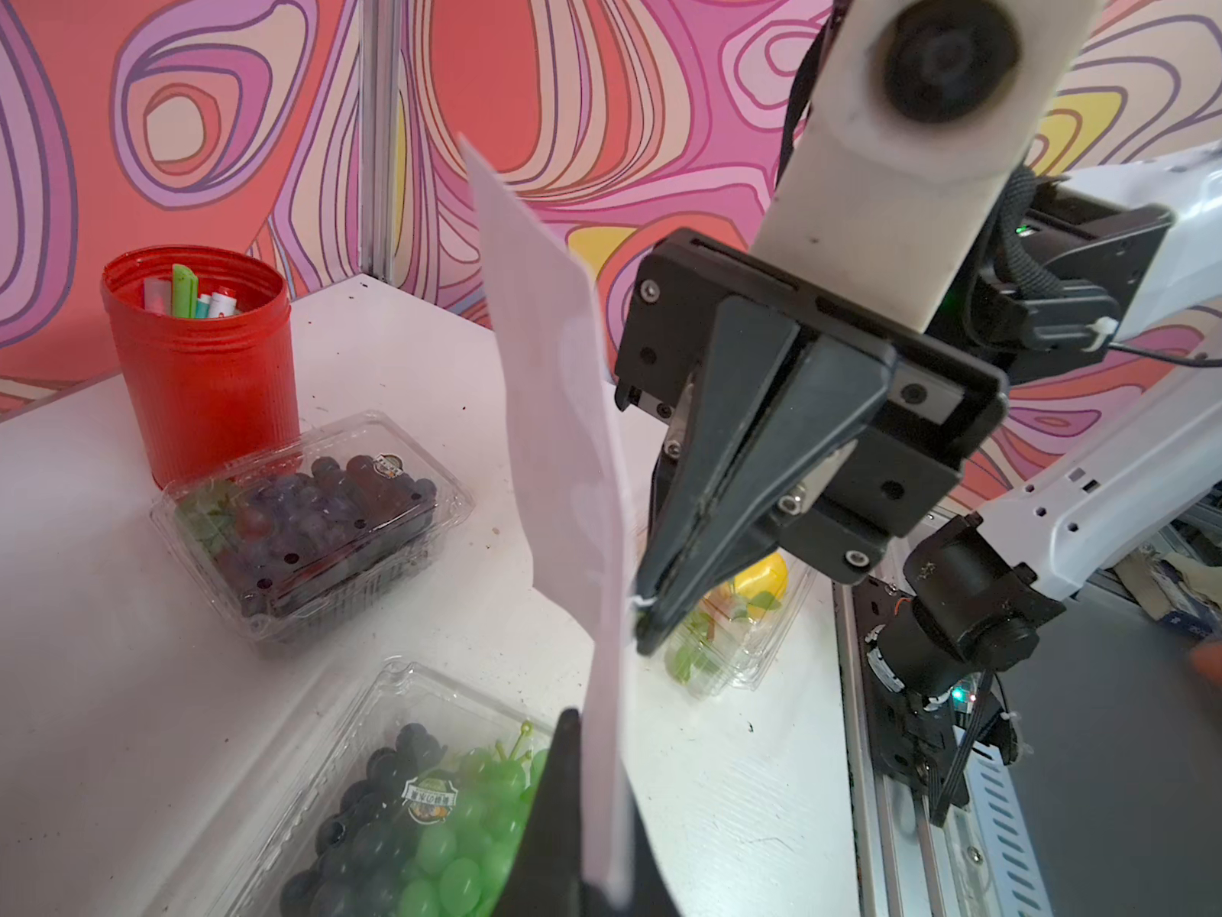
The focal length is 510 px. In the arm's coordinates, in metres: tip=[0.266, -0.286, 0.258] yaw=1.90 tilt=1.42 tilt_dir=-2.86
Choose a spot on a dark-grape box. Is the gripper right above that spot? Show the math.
Dark-grape box: at (299, 529)
Spot straight below the gripper: (580, 740)
Error right in the image ≈ -0.139 m
Error up in the image ≈ 0.191 m
Image right, in the arm's axes = (cos(yaw), sin(yaw)) = (cos(1.90), sin(1.90)) = (-0.323, 0.946)
Image up, in the arm's axes = (-sin(yaw), cos(yaw)) = (-0.946, -0.323)
Move = error right * image right + error up * image up = -0.139 * (-0.323, 0.946) + 0.191 * (-0.946, -0.323) = (-0.136, -0.193) m
Goal = tip + move = (0.266, -0.286) + (-0.136, -0.193) = (0.130, -0.479) m
Length of the move = sqrt((-0.136)^2 + (-0.193)^2) = 0.236 m
Lined up (within 0.02 m)? 0.236 >= 0.02, so no
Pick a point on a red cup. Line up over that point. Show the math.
Red cup: at (207, 371)
Spot straight below the gripper: (580, 740)
Error right in the image ≈ -0.223 m
Error up in the image ≈ 0.260 m
Image right, in the arm's axes = (cos(yaw), sin(yaw)) = (cos(1.90), sin(1.90)) = (-0.323, 0.946)
Image up, in the arm's axes = (-sin(yaw), cos(yaw)) = (-0.946, -0.323)
Move = error right * image right + error up * image up = -0.223 * (-0.323, 0.946) + 0.260 * (-0.946, -0.323) = (-0.174, -0.295) m
Goal = tip + move = (0.266, -0.286) + (-0.174, -0.295) = (0.092, -0.581) m
Length of the move = sqrt((-0.174)^2 + (-0.295)^2) = 0.342 m
Lined up before the move (within 0.02 m)? 0.342 >= 0.02, so no
